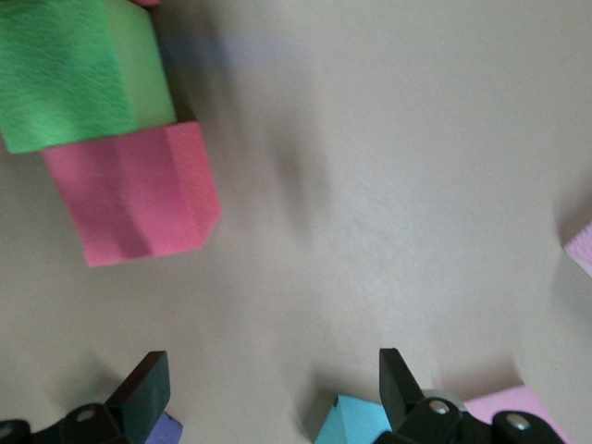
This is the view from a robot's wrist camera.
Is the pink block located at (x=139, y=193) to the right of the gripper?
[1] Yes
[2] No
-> [2]
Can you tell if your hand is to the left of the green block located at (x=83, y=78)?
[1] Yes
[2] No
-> [2]
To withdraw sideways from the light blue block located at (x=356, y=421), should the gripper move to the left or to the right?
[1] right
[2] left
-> [2]
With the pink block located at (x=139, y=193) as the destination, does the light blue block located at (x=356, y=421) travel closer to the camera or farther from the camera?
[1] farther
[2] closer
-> [2]
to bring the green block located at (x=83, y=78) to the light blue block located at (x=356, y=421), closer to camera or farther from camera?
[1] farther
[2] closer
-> [1]
